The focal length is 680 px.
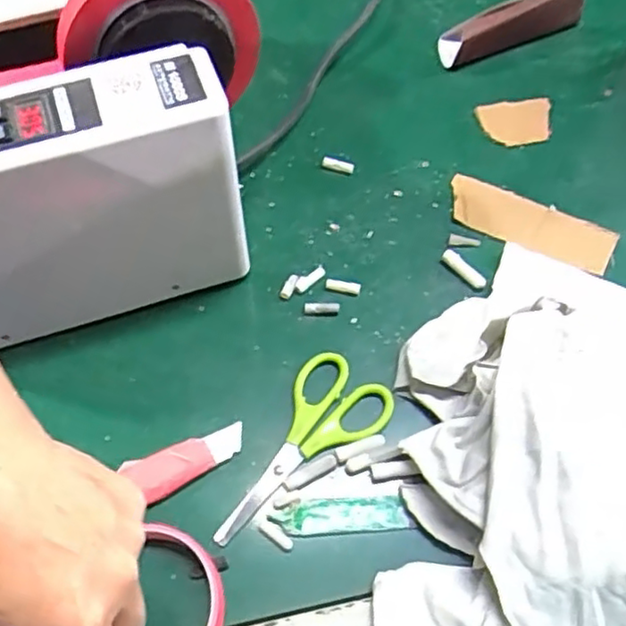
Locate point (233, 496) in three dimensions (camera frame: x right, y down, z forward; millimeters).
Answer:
(-46, 106, 383)

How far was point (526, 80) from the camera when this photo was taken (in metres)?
0.545

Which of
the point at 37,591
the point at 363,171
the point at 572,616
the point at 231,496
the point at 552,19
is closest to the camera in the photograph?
the point at 37,591

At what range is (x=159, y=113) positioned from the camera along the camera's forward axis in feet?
1.087

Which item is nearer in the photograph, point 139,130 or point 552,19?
point 139,130

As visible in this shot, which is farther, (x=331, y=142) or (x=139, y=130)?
(x=331, y=142)

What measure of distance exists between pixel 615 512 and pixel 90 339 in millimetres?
315

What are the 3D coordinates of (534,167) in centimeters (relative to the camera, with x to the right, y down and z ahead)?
(16.0, -10.5, 50.6)

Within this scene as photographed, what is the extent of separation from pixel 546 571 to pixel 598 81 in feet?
1.292

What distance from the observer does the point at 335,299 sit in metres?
0.447

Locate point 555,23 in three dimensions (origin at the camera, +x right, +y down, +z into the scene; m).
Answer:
(0.194, -0.232, 0.569)

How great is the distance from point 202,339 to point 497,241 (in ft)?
0.688

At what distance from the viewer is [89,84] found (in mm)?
337

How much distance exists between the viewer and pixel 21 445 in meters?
0.229

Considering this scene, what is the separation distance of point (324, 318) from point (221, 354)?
0.232ft

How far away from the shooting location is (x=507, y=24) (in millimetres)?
551

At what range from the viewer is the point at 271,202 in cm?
48.9

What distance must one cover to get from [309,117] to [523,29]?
0.625ft

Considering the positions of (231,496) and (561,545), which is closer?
(561,545)

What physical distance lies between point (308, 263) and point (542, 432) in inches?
7.56

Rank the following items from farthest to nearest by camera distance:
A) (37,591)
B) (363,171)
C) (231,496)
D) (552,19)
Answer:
(552,19)
(363,171)
(231,496)
(37,591)

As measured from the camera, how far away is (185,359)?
1.386 ft

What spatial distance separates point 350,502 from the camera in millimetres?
381
